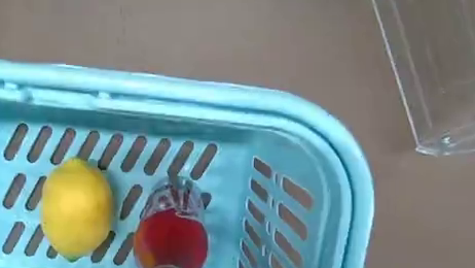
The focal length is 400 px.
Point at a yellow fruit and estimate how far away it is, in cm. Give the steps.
Location: (76, 195)
Endpoints: (77, 159), (77, 257)
Size in the image = 257 − 159 = 98 px
Actual size ≈ 8.3 cm
Depth = focal length × actual size / size in the image = 400 × 8.3 / 98 = 33.9 cm
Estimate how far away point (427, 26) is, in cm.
35.0
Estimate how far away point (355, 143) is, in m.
0.19
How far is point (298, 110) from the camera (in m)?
0.19
